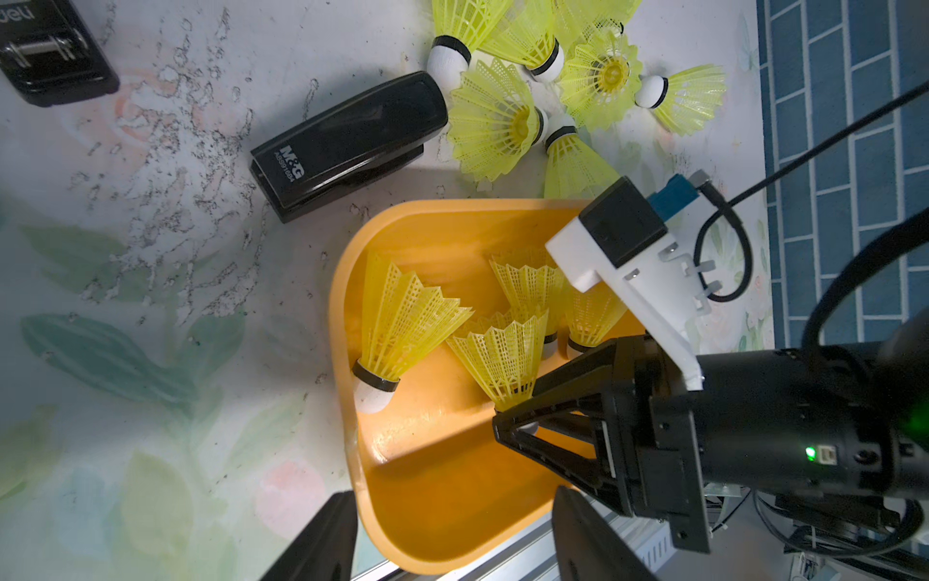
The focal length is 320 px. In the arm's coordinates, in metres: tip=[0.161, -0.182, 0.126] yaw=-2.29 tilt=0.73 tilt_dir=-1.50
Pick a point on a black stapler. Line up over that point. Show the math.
Black stapler: at (352, 141)
Spot straight below the gripper: (360, 416)
Error right in the image ≈ -0.010 m
Error up in the image ≈ 0.131 m
Image right, in the arm's axes = (cos(yaw), sin(yaw)) = (cos(-2.29), sin(-2.29)) = (-0.659, -0.752)
Image up, in the arm's axes = (-sin(yaw), cos(yaw)) = (0.752, -0.659)
Move = error right × image right + error up × image up = -0.010 × (-0.659, -0.752) + 0.131 × (0.752, -0.659) = (0.105, -0.079) m
New position = tip + move = (0.161, -0.182) + (0.105, -0.079) = (0.266, -0.261) m
Distance to move = √(0.105² + (-0.079)²) = 0.131 m
Lined up already (within 0.02 m)? 0.131 ≥ 0.02, so no
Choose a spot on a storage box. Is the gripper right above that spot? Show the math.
Storage box: at (433, 523)
Spot straight below the gripper: (360, 416)
Error right in the image ≈ 0.033 m
Error up in the image ≈ -0.053 m
Image right, in the arm's axes = (cos(yaw), sin(yaw)) = (cos(-2.29), sin(-2.29)) = (-0.659, -0.752)
Image up, in the arm's axes = (-sin(yaw), cos(yaw)) = (0.752, -0.659)
Move = error right × image right + error up × image up = 0.033 × (-0.659, -0.752) + (-0.053) × (0.752, -0.659) = (-0.062, 0.010) m
New position = tip + move = (0.161, -0.182) + (-0.062, 0.010) = (0.099, -0.172) m
Distance to move = √((-0.062)² + 0.010²) = 0.063 m
Lined up (within 0.02 m)? 0.063 ≥ 0.02, so no
